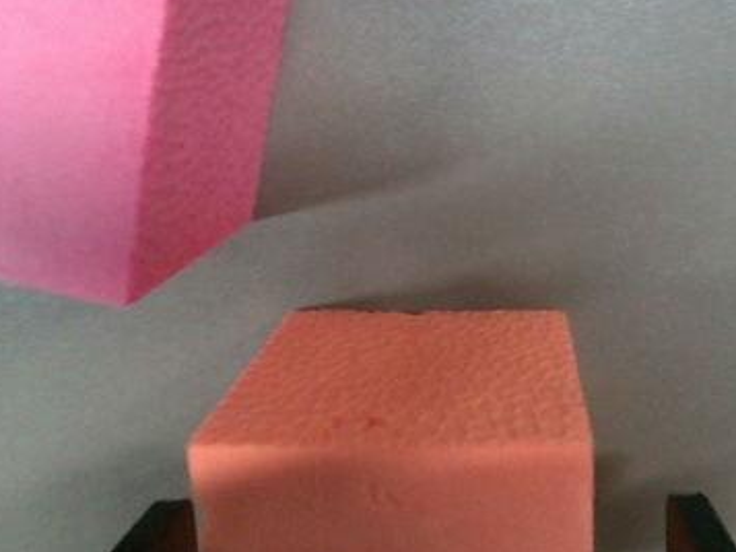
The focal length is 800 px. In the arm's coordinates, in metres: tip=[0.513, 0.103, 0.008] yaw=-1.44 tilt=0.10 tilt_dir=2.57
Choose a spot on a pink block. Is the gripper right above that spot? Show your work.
Pink block: at (52, 17)
Spot straight below the gripper: (432, 507)
Error right in the picture ≈ -0.043 m
Error up in the picture ≈ 0.096 m
Picture right, in the arm's axes = (cos(yaw), sin(yaw)) = (cos(-1.44), sin(-1.44)) = (0.130, -0.991)
Picture up, in the arm's axes = (-sin(yaw), cos(yaw)) = (0.991, 0.130)
Move = error right × picture right + error up × picture up = -0.043 × (0.130, -0.991) + 0.096 × (0.991, 0.130) = (0.090, 0.055) m
New position = tip + move = (0.513, 0.103) + (0.090, 0.055) = (0.603, 0.158) m
Length of the move = √(0.090² + 0.055²) = 0.105 m
Lined up (within 0.02 m)? 0.105 ≥ 0.02, so no
